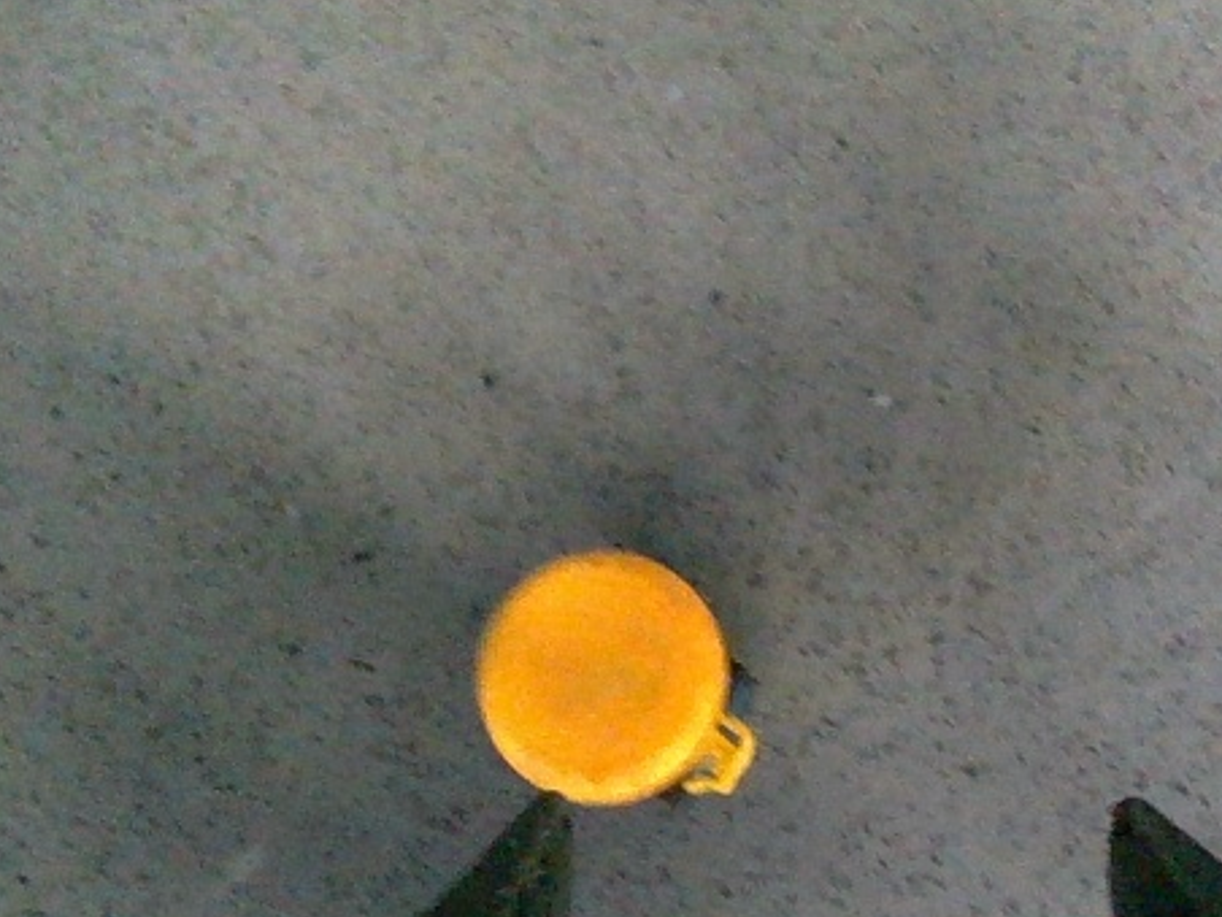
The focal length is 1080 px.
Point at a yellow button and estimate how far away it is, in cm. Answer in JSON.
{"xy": [601, 655], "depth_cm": 15.8}
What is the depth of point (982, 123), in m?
0.26
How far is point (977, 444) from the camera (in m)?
0.24
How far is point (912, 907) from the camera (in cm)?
21.7
